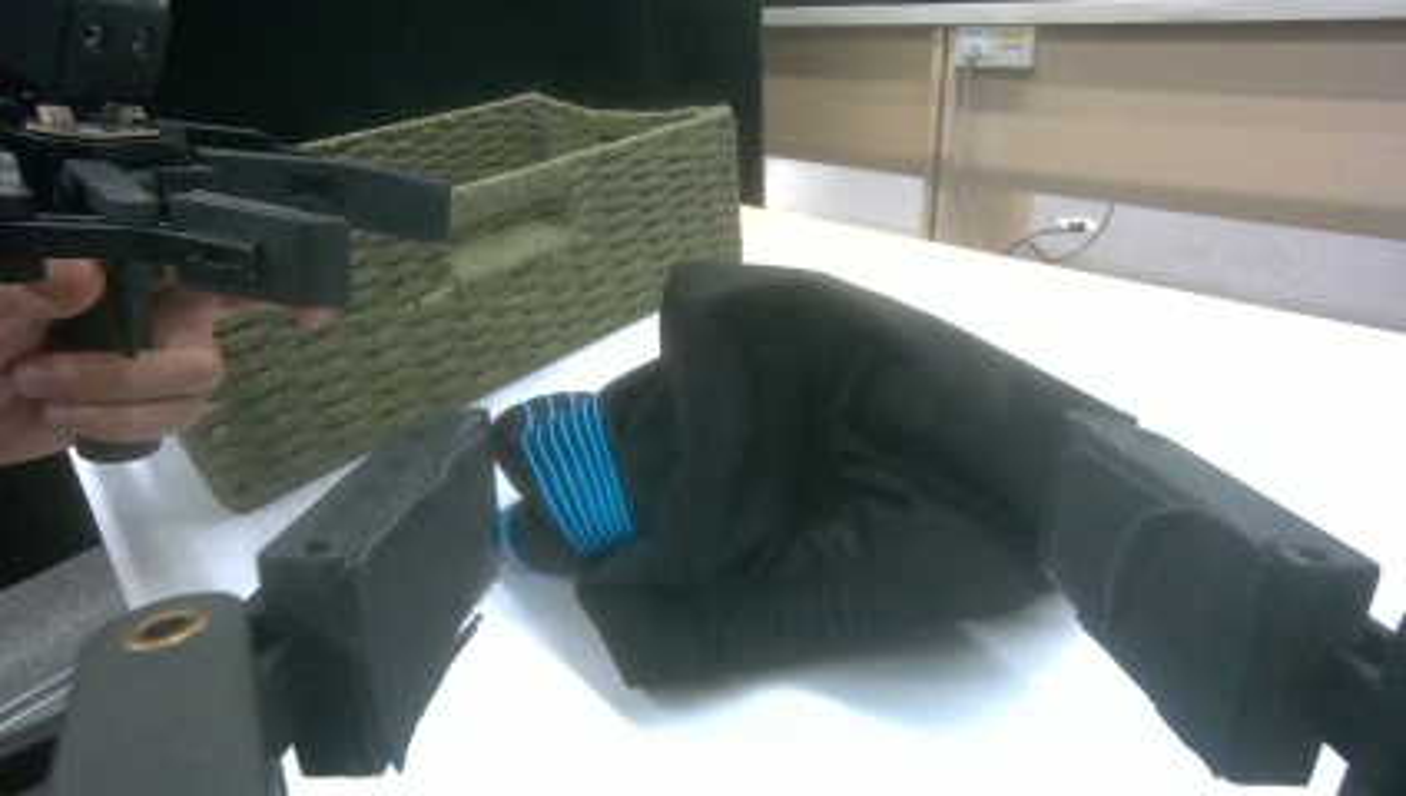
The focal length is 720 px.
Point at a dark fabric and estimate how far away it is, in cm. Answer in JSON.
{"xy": [837, 439], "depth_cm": 24.7}
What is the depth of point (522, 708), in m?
0.252
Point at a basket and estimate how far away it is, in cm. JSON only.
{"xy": [591, 200], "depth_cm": 45.3}
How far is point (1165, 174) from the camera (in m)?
1.484
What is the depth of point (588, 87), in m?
1.056
